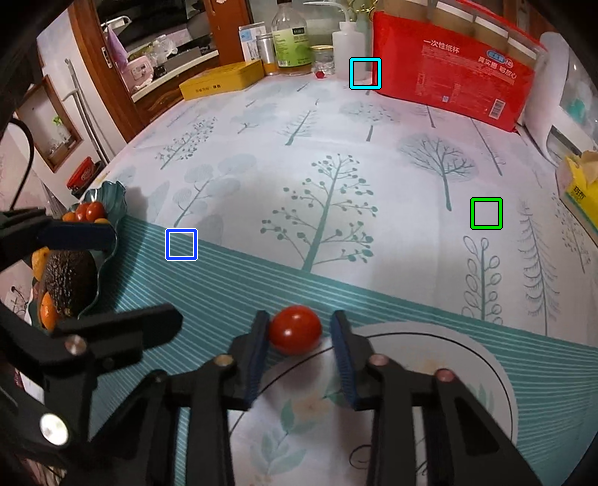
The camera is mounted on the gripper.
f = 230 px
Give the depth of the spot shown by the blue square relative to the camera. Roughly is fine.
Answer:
0.17 m.
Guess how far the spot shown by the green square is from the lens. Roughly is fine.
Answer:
0.15 m.
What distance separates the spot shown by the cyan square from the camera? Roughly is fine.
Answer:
0.32 m.
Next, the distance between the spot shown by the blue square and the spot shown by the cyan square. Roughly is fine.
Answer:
0.44 m.
